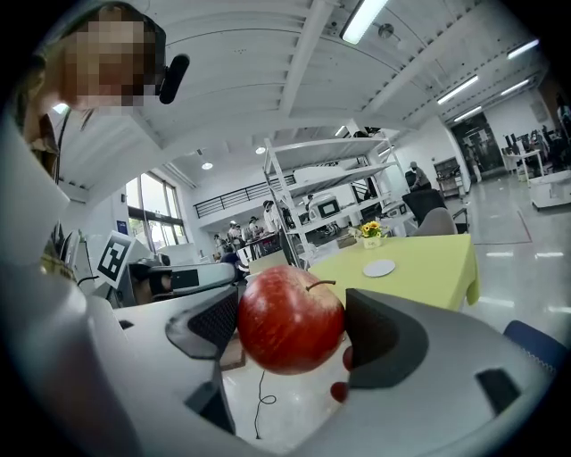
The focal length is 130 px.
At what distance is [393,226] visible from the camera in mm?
1530

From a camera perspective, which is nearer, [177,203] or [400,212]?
[400,212]

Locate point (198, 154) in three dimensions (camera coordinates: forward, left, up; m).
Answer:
(4.803, 3.932, 2.993)

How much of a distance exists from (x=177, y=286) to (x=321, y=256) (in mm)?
1418

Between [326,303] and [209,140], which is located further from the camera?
[209,140]

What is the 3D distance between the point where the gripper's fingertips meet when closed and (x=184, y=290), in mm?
107

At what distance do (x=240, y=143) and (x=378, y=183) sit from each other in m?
5.562

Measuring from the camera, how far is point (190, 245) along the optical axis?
2.497m

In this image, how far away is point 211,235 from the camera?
277.30 inches

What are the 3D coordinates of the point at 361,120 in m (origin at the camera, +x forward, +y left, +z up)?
(2.288, -1.568, 2.261)

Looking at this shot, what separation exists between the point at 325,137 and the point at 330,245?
605.6cm

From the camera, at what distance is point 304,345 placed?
0.233ft

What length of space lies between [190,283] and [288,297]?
0.369 ft

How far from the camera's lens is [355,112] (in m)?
2.238

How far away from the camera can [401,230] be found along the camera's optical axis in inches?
85.29

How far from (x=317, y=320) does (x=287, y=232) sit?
1656 mm

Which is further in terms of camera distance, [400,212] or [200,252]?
[200,252]

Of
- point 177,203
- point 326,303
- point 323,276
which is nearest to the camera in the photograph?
point 326,303

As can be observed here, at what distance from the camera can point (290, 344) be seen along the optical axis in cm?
7.1

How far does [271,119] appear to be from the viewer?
1790 mm

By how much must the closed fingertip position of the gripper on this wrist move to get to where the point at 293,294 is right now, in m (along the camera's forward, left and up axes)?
(-0.015, -0.010, 0.001)

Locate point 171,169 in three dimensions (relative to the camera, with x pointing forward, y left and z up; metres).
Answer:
(4.420, 5.012, 2.340)

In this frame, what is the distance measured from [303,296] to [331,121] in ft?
9.592

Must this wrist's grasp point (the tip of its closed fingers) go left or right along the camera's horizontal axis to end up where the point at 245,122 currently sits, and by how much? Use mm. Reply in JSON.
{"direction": "left", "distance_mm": 651}

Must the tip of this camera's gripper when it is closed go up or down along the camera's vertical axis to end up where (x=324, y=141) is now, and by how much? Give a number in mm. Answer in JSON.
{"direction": "up", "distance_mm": 1002}

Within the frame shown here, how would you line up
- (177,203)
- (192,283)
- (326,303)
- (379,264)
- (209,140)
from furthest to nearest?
(177,203), (209,140), (379,264), (192,283), (326,303)

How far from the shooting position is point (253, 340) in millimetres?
77
